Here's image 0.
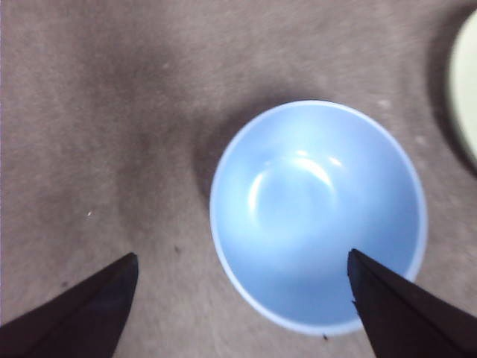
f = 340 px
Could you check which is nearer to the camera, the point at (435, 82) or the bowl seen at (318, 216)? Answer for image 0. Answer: The bowl seen at (318, 216).
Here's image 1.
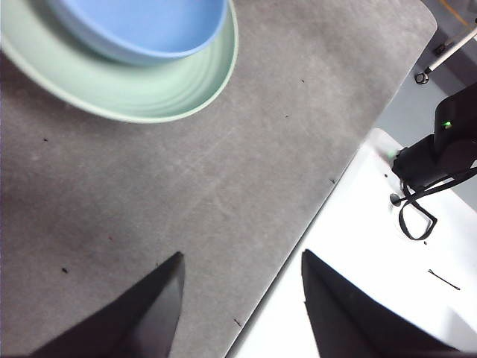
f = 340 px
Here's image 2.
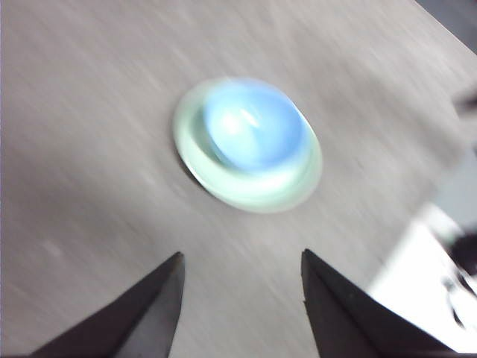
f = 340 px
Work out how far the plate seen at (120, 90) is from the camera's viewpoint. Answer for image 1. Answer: Around 30.9 centimeters.
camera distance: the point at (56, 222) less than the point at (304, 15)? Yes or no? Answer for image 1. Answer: Yes.
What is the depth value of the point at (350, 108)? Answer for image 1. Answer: Around 52.5 centimeters.
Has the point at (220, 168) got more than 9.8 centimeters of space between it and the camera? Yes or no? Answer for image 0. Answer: Yes.
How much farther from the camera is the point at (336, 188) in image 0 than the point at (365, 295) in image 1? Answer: 16.4 centimeters.
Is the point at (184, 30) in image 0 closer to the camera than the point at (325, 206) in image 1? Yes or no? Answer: Yes.
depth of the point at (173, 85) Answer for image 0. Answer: Around 25.5 centimeters.
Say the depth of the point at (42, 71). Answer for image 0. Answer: Around 23.9 centimeters.
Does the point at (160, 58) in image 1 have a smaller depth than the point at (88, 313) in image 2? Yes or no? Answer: Yes.
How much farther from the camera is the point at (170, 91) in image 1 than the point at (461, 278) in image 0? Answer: 5.5 centimeters.
